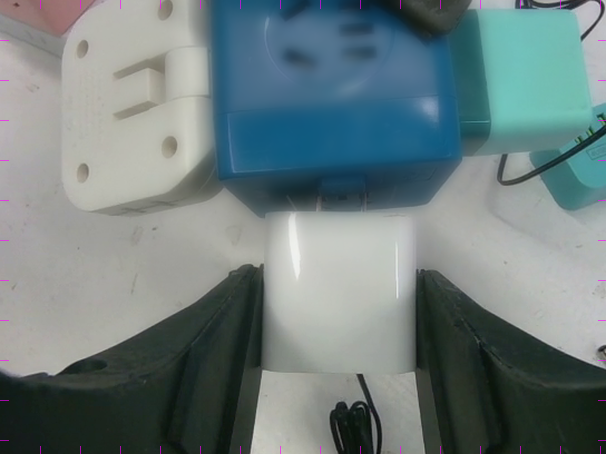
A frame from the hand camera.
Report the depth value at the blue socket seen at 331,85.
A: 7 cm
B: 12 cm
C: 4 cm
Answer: B
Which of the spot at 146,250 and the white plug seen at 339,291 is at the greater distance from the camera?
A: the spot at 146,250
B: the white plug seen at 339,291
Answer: A
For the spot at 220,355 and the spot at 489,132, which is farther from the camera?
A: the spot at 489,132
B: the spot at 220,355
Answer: A
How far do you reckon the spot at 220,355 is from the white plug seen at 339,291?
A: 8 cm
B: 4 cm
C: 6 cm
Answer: B
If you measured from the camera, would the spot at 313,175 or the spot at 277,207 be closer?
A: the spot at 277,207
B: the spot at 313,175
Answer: B
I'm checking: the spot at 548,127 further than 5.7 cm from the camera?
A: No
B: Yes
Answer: B
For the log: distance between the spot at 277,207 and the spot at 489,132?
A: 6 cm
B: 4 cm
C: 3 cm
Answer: A
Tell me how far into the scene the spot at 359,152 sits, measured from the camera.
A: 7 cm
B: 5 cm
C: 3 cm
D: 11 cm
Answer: D
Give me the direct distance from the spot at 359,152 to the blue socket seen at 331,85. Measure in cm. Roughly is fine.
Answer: 2 cm
